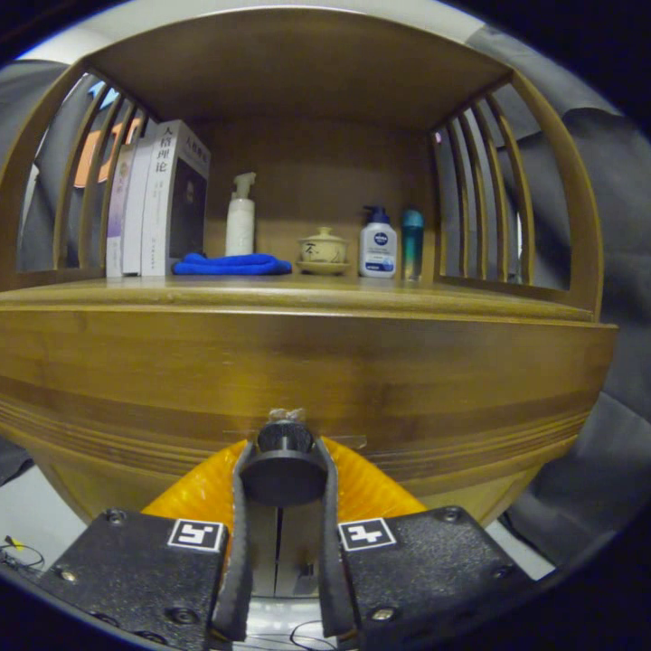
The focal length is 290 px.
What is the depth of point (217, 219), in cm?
48.3
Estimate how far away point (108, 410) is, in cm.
15.1
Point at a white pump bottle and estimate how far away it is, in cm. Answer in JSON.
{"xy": [240, 217], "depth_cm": 44.1}
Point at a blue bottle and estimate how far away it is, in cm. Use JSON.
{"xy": [413, 237], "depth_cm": 46.4}
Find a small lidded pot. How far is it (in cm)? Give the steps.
Pixel: (323, 249)
Edges: (299, 250), (347, 250)
Apparent size = 347 − 299 = 48 px
Physical size ≈ 7.4 cm
Distance = focal length × physical size ÷ apparent size = 290 × 7.4 ÷ 48 = 44.7 cm
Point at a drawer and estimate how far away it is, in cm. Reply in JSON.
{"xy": [281, 398], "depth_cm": 14.6}
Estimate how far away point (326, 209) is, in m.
0.478
